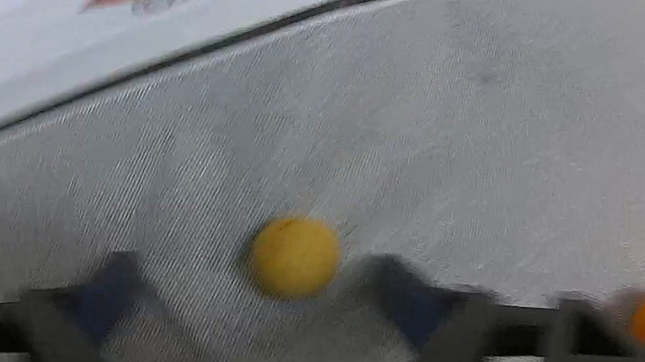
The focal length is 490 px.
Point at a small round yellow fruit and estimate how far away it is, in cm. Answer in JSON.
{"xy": [293, 257], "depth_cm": 13.9}
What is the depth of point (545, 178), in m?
0.165
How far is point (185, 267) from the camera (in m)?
0.148
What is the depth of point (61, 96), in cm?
17.2
